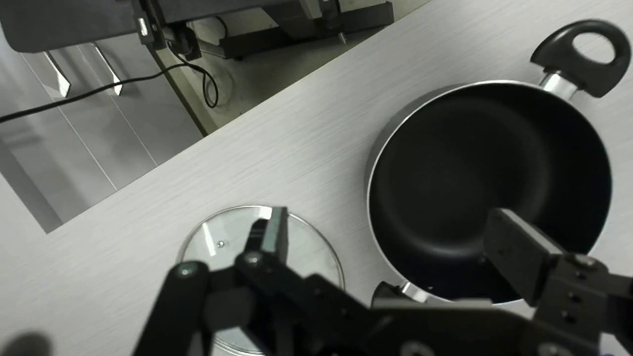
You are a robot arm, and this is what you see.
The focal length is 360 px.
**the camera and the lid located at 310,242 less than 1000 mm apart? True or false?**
True

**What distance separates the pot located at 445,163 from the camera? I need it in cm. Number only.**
47.7

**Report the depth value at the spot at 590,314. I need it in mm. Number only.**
88

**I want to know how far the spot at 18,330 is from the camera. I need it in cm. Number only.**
61.7

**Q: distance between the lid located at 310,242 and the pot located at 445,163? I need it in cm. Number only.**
21.4

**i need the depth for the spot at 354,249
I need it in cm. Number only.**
52.3

